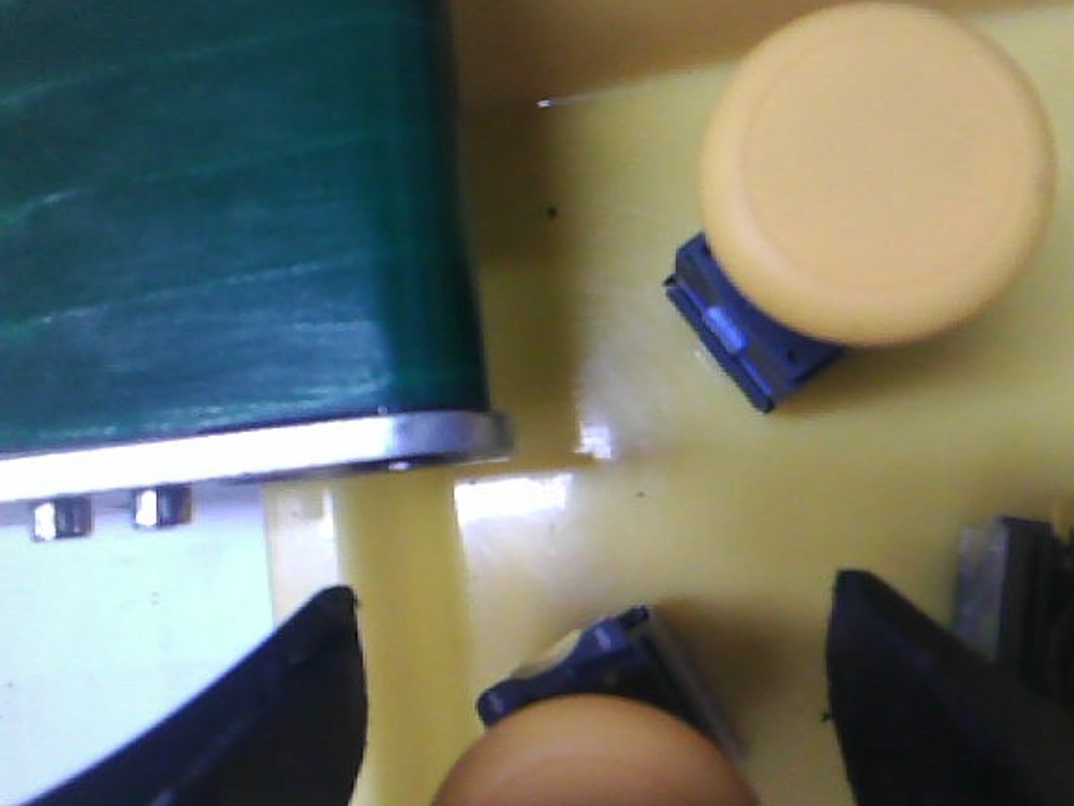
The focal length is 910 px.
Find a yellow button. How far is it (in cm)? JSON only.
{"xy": [879, 161], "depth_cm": 9.9}
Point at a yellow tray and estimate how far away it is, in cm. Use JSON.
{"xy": [646, 486], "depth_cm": 17.4}
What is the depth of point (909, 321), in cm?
10.0
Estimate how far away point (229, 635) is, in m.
0.180
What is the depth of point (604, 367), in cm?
17.8
